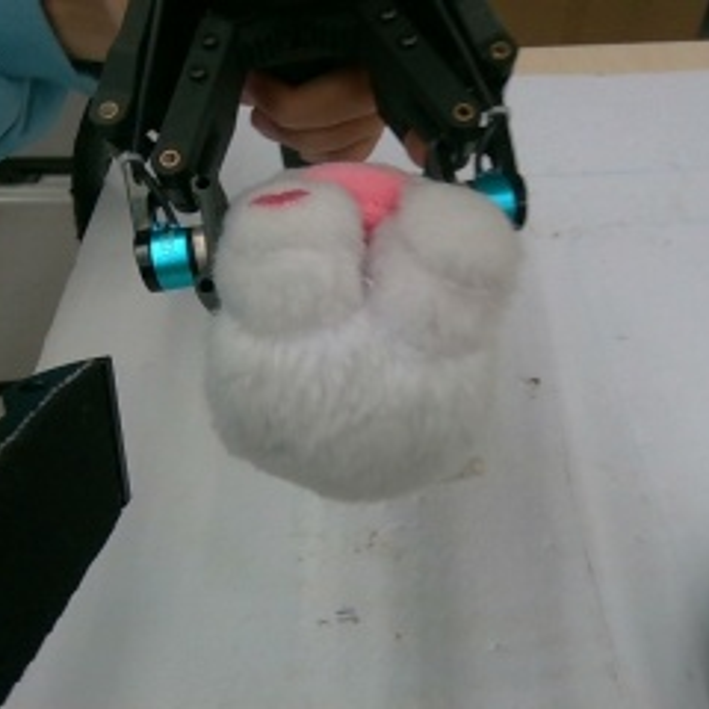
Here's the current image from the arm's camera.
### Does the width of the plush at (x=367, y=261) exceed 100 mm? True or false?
False.

